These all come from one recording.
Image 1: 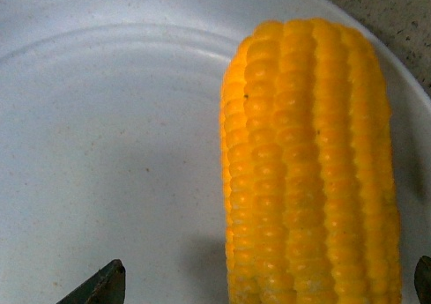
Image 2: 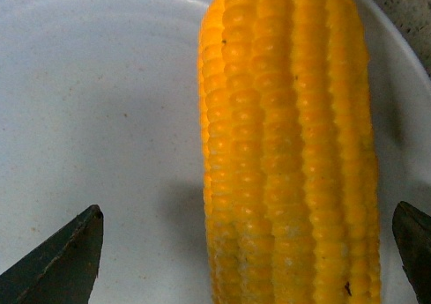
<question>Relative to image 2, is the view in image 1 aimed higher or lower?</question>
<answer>higher</answer>
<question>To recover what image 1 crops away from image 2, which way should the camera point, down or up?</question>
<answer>down</answer>
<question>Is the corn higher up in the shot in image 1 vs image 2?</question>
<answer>no</answer>
